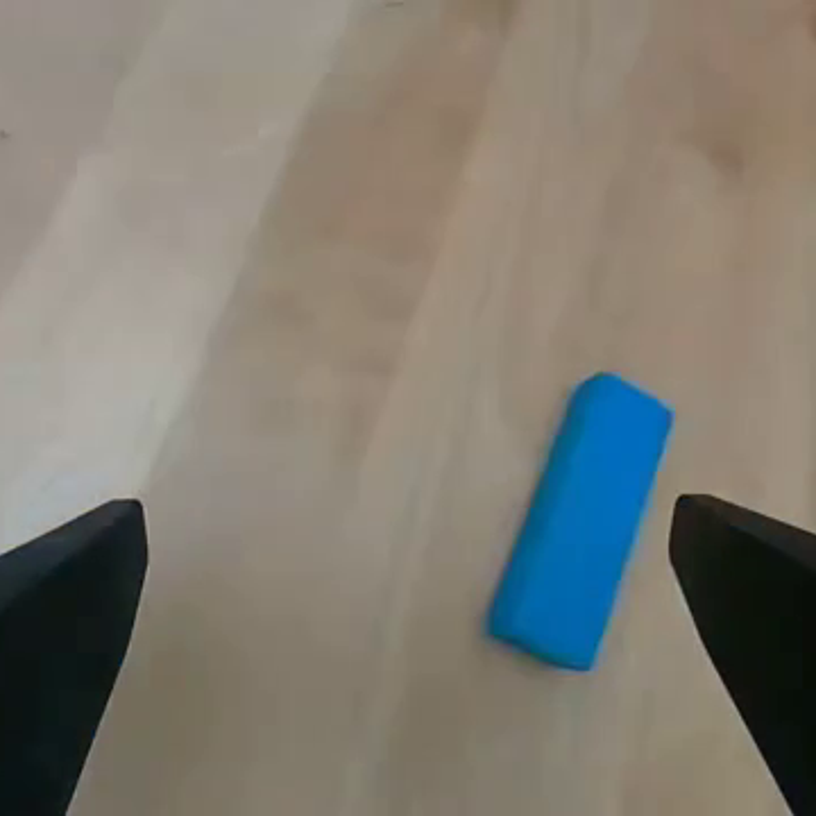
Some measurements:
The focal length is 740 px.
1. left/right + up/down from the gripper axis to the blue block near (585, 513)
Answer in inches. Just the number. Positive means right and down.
+2.1, +1.2
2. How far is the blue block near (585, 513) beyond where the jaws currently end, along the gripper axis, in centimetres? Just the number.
6.9
